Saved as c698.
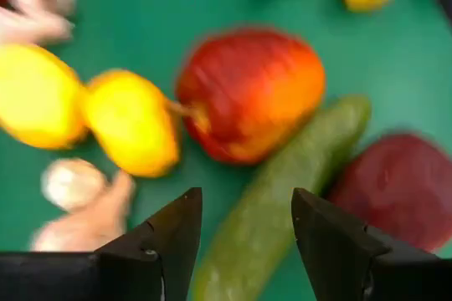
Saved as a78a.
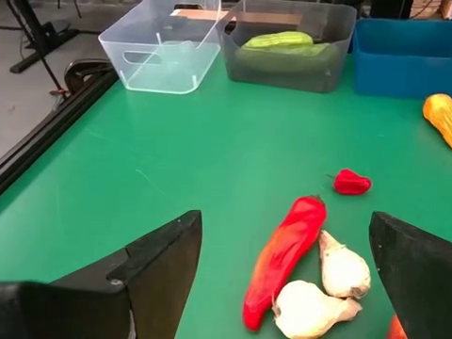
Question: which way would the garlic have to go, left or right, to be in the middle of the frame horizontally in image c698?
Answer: Right

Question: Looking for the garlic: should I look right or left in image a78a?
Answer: Right

